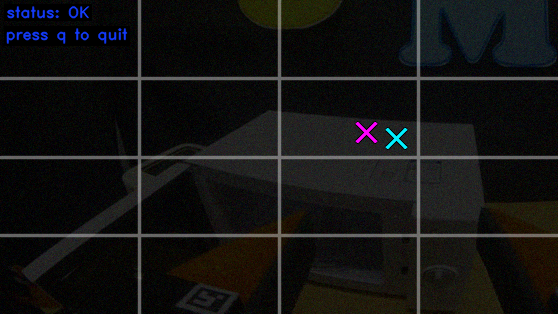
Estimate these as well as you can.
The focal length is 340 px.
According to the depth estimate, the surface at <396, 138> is 503 mm from the camera.
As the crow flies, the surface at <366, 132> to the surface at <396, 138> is 57 mm.
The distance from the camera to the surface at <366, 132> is 542 mm.
